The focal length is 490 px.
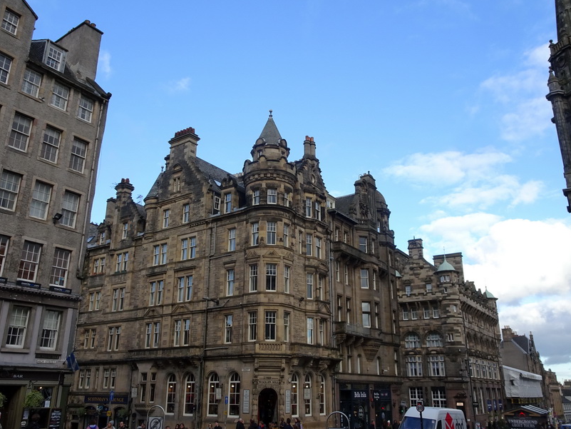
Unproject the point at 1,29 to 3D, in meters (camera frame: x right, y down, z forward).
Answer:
(-14.57, -9.46, 24.80)

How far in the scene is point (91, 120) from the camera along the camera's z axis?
2908 centimetres

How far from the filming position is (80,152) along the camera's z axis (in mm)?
28152

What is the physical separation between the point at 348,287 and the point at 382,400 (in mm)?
11508

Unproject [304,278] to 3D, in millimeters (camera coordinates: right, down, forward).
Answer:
(1546, 5098, 39499)

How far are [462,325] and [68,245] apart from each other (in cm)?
4647

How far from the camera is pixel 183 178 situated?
43.7 meters

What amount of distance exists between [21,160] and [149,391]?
23375 millimetres

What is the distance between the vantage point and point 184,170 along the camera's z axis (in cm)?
4383

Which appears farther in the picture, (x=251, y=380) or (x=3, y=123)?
(x=251, y=380)

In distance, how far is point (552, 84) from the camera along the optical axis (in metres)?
46.7

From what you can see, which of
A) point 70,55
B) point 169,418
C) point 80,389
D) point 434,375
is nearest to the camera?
point 70,55

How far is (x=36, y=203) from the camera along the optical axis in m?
25.4

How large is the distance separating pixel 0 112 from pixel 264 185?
761 inches

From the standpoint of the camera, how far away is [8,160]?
24287mm

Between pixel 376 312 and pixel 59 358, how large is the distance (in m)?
31.5

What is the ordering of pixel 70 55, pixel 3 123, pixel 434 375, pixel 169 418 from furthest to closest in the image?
1. pixel 434 375
2. pixel 169 418
3. pixel 70 55
4. pixel 3 123

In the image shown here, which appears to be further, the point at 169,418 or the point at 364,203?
the point at 364,203

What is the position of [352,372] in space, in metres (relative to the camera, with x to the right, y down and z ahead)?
(5.95, 14.04, 43.77)

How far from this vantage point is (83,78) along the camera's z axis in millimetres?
29875

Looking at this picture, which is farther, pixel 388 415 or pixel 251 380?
pixel 388 415

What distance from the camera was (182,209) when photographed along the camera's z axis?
4315cm

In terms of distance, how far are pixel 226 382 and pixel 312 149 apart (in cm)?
2198
